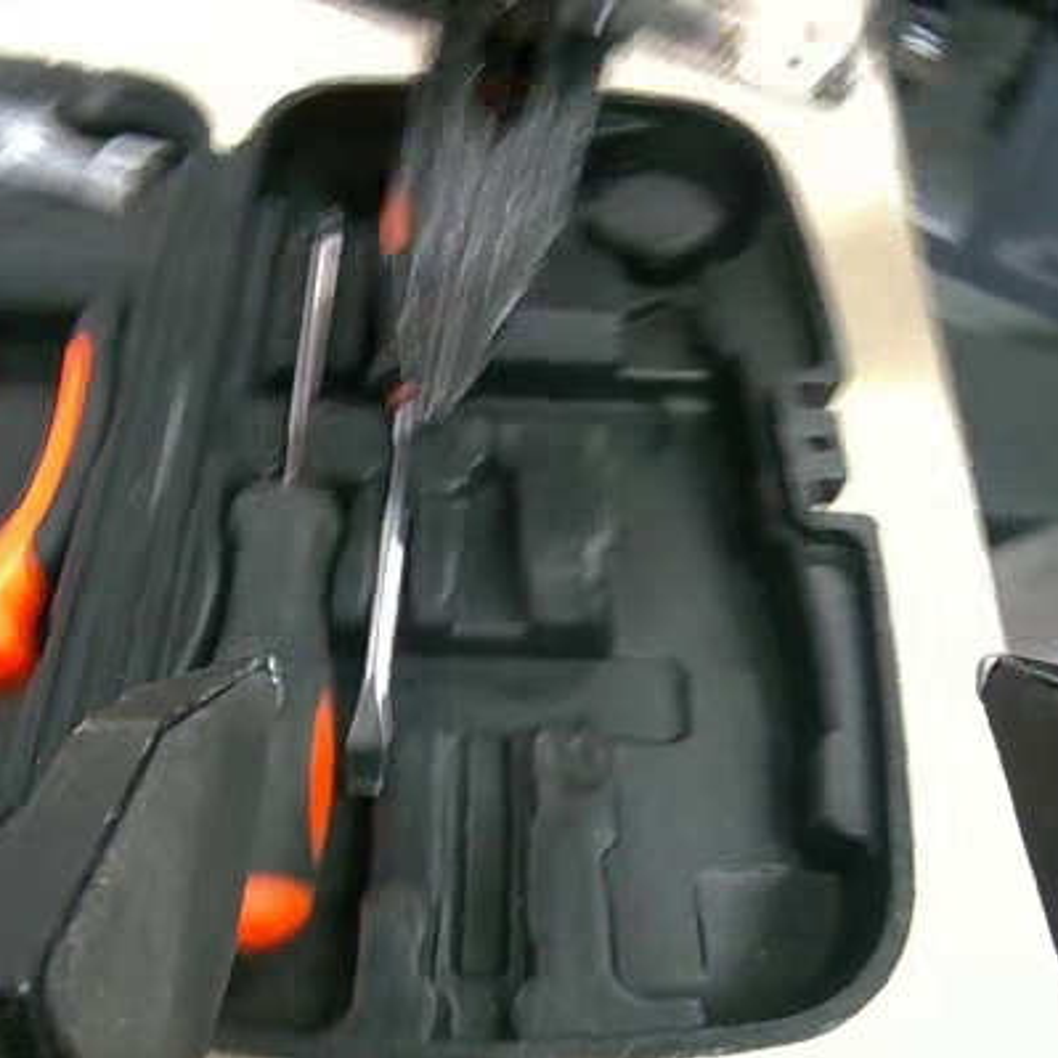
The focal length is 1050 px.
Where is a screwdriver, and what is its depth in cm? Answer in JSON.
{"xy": [279, 518], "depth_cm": 20.5}
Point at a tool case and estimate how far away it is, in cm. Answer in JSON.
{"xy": [635, 841], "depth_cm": 18.8}
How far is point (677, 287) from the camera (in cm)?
25.5
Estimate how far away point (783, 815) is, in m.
0.193
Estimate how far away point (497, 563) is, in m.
0.211
